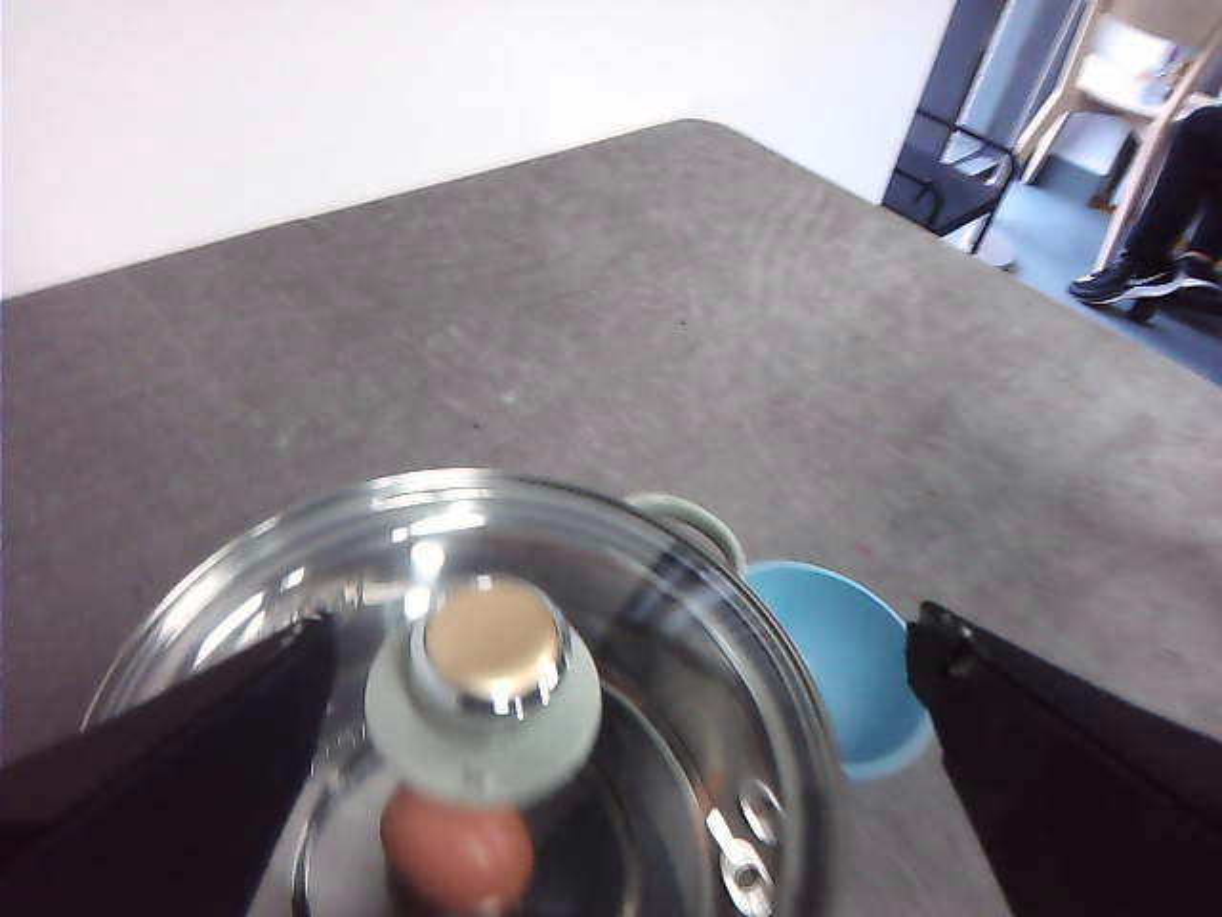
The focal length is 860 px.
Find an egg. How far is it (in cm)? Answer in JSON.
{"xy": [464, 858], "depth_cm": 31.1}
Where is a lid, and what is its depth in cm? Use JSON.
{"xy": [493, 593], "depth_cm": 26.2}
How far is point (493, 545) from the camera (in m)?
0.37
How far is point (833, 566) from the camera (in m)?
0.55
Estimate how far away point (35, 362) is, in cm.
56.6
